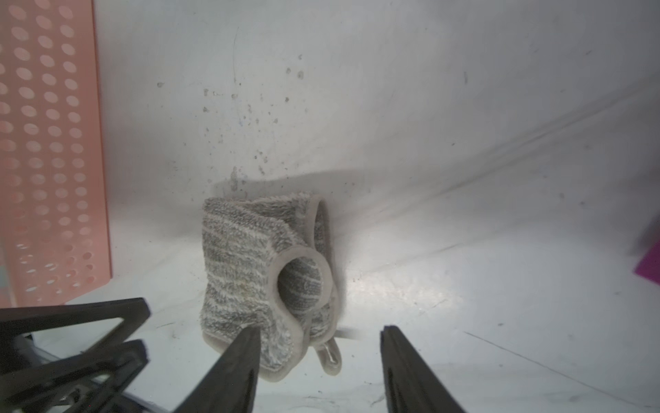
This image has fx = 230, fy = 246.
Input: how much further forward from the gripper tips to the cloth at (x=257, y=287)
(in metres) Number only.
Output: 0.054
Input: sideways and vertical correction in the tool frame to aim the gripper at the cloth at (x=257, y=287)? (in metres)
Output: 0.044 to the left, 0.027 down
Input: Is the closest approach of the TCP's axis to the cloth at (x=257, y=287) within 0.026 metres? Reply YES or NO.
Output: NO.
